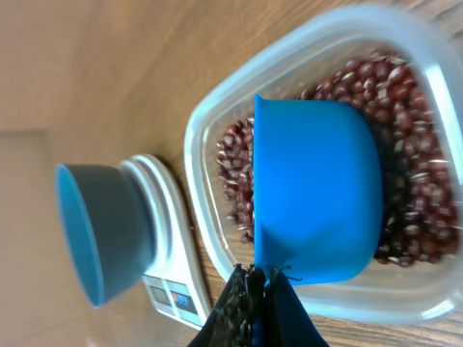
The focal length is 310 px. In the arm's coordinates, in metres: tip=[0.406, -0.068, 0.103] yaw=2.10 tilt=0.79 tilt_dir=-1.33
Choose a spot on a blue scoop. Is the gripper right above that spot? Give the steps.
Blue scoop: pixel (315, 162)
Spot straight below the gripper: (309, 261)
Error right in the picture: about -0.008 m
Error up in the picture: about 0.032 m
Picture right, in the arm's axes = (cos(yaw), sin(yaw)) = (cos(2.10), sin(2.10)) = (-0.505, 0.863)
Picture up, in the arm's axes = (-sin(yaw), cos(yaw)) = (-0.863, -0.505)
Move = error right * picture right + error up * picture up = -0.008 * (-0.505, 0.863) + 0.032 * (-0.863, -0.505) = (-0.024, -0.023) m
Goal = tip + move = (0.406, -0.068) + (-0.024, -0.023) = (0.382, -0.091) m
Length of the move = sqrt((-0.024)^2 + (-0.023)^2) = 0.033 m
Lined up (within 0.02 m)? 0.033 >= 0.02, so no
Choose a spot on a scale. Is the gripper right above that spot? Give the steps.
Scale: pixel (172, 276)
Spot straight below the gripper: (309, 261)
Error right in the picture: about -0.259 m
Error up in the picture: about -0.152 m
Picture right, in the arm's axes = (cos(yaw), sin(yaw)) = (cos(2.10), sin(2.10)) = (-0.505, 0.863)
Picture up, in the arm's axes = (-sin(yaw), cos(yaw)) = (-0.863, -0.505)
Move = error right * picture right + error up * picture up = -0.259 * (-0.505, 0.863) + (-0.152) * (-0.863, -0.505) = (0.262, -0.147) m
Goal = tip + move = (0.406, -0.068) + (0.262, -0.147) = (0.668, -0.215) m
Length of the move = sqrt(0.262^2 + (-0.147)^2) = 0.300 m
Lined up (within 0.02 m)? 0.300 >= 0.02, so no
